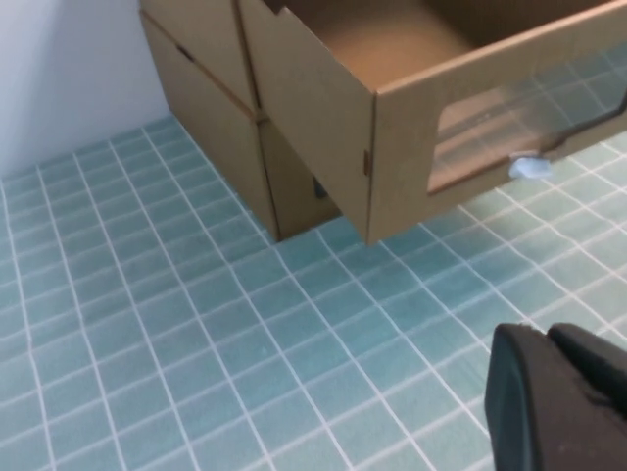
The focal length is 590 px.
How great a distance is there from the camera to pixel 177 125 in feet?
2.552

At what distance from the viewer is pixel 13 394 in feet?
1.607

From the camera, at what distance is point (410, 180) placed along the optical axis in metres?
0.381

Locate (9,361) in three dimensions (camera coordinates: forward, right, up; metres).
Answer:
(0.517, -0.263, -0.103)

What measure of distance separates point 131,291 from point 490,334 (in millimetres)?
323

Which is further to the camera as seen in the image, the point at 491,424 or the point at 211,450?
the point at 211,450

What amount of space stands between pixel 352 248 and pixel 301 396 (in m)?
0.164

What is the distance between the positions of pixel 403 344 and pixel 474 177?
0.471ft

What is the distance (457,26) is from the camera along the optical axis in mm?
589

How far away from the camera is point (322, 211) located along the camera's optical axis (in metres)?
0.583

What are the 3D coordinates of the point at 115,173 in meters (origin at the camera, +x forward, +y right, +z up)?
(0.713, -0.238, 0.081)

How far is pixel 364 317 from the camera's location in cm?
50.1

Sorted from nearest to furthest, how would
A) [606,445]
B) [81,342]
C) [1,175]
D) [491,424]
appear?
1. [606,445]
2. [491,424]
3. [81,342]
4. [1,175]

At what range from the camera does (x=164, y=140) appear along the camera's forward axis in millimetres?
753

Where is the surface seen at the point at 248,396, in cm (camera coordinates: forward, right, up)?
(45.9, -5.1, -11.9)

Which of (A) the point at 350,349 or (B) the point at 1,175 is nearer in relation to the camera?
(A) the point at 350,349

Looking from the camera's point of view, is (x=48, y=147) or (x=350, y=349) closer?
(x=350, y=349)

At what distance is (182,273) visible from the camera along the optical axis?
0.570 meters

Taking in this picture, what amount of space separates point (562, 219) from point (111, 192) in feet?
1.579

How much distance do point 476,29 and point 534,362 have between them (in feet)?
1.765

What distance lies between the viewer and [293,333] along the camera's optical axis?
499mm

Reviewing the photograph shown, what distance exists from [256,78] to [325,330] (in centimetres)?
21.1

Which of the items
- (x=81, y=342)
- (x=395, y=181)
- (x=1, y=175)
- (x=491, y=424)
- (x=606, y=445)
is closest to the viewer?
(x=606, y=445)
